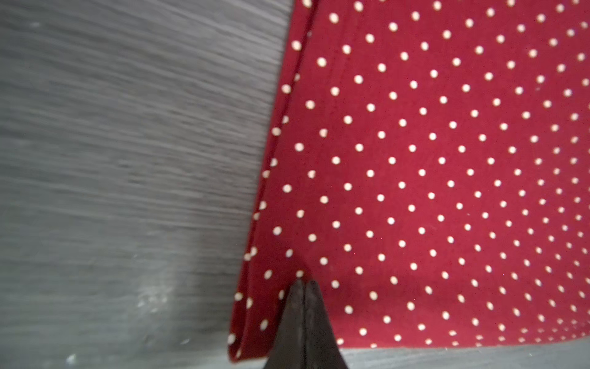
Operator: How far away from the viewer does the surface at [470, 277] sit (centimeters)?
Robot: About 11.0 centimeters from the camera.
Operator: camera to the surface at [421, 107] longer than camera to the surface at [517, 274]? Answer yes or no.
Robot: No
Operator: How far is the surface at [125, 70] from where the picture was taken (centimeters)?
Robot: 7.1 centimeters.
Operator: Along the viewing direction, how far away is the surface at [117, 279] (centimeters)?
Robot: That's 7.6 centimeters.
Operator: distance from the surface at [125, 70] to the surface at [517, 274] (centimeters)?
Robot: Around 21.2 centimeters.
